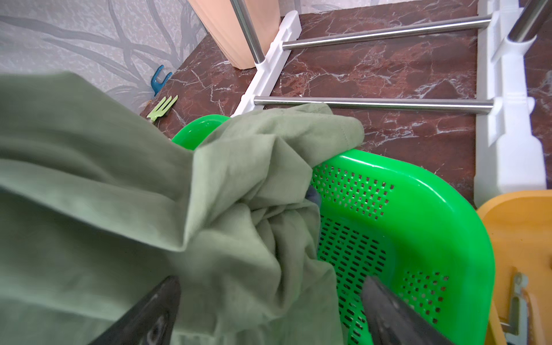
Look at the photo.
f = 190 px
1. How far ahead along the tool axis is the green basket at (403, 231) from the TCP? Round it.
9 cm.
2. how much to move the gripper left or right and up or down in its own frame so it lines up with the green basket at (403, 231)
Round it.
Right by 14 cm / down by 5 cm.
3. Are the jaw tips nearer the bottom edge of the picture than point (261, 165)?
Yes.
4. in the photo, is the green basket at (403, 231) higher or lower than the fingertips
Higher.
